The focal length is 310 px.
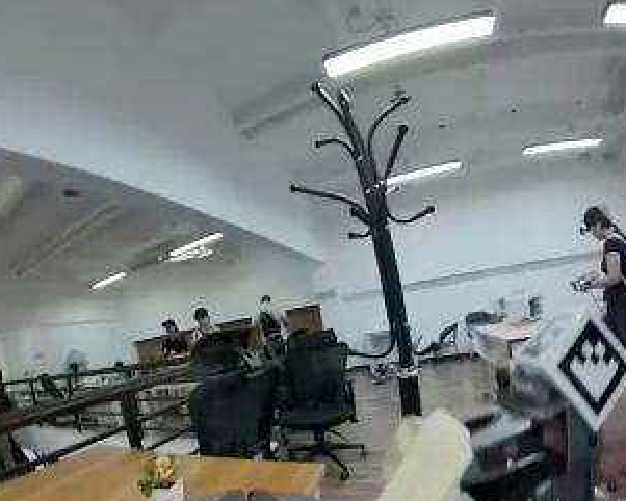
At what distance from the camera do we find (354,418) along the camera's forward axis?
211.6 cm

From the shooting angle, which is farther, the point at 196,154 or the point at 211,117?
the point at 211,117

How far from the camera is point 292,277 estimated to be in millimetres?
5813

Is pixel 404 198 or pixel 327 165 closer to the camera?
pixel 327 165

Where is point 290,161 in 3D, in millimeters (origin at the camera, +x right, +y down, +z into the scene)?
(-307, -1312, 4727)

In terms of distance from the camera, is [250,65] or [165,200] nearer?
[165,200]

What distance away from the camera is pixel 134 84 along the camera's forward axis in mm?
2102

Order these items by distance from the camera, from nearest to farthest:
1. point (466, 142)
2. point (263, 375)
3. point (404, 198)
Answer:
point (263, 375)
point (466, 142)
point (404, 198)

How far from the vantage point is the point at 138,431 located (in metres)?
1.232

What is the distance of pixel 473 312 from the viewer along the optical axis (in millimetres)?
5246

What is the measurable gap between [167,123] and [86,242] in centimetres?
366.7

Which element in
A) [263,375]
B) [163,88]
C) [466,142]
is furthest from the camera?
[466,142]

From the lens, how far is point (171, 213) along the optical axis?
226.9 centimetres

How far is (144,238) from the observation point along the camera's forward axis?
5.289 meters

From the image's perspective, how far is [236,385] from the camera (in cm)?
101.5

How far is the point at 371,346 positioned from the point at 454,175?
130.08 inches

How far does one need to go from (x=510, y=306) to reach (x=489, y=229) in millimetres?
2566

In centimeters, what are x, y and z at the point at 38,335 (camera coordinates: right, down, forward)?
(-491.9, 126.0, 416.3)

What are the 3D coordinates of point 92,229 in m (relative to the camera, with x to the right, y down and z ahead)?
(-3.502, -0.531, 4.414)

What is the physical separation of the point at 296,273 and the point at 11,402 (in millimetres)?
5930

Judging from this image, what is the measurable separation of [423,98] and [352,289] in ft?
10.654

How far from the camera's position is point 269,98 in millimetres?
3504

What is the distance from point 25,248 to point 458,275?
294.95 inches
